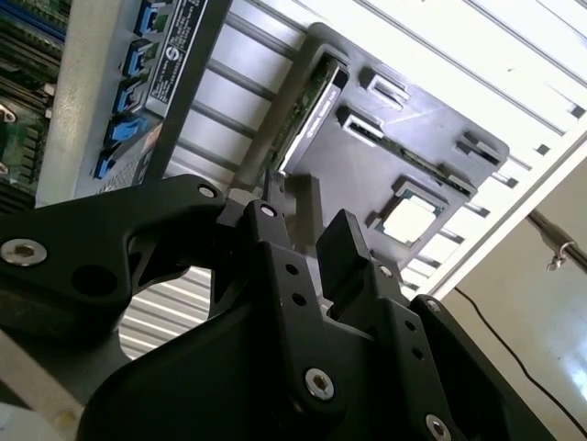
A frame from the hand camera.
What's the camera's distance to point [224, 358]? Answer in centimeters. Leave out the unit.
6.6
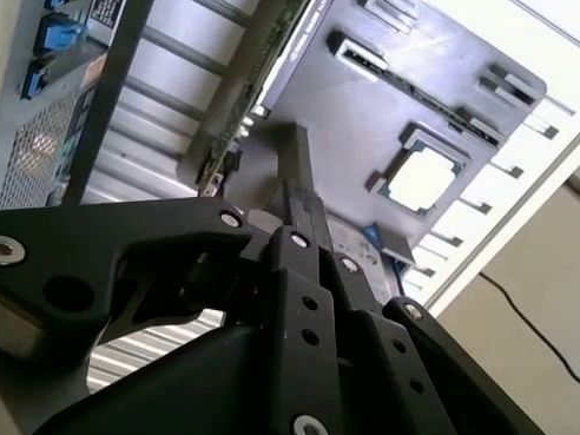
What's the camera's distance to point [204, 192]? Answer in centimeters. Leave out the unit.
30.4
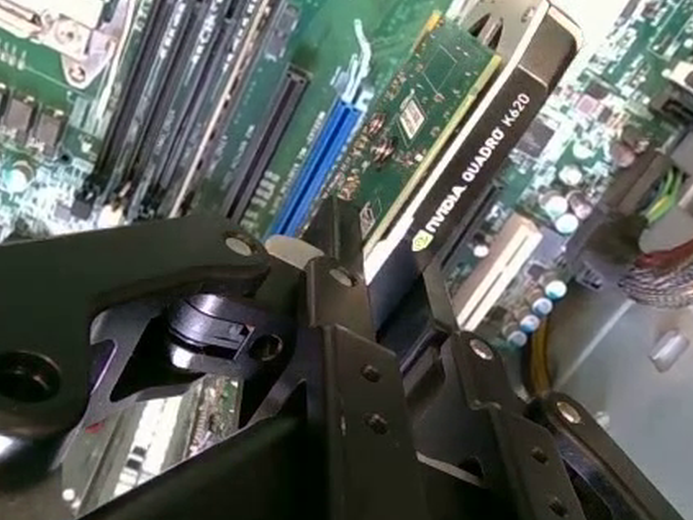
What's the camera's distance to point [613, 248]? Answer in centimeters. Leave out the unit.
19.5
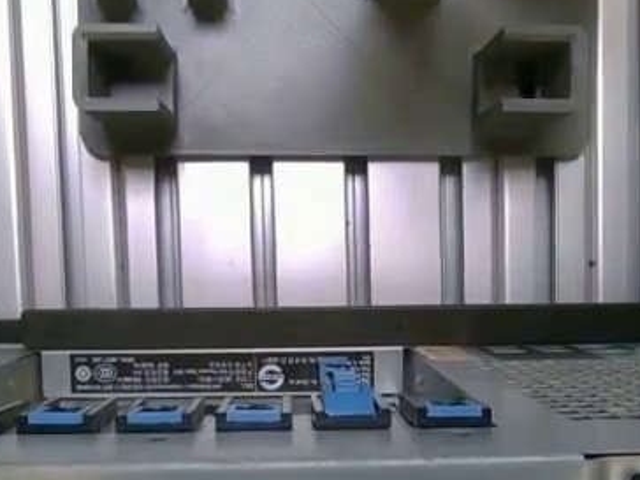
What's the camera's distance to point [547, 440]? Answer in centimeters. Leave out the unit.
12.7
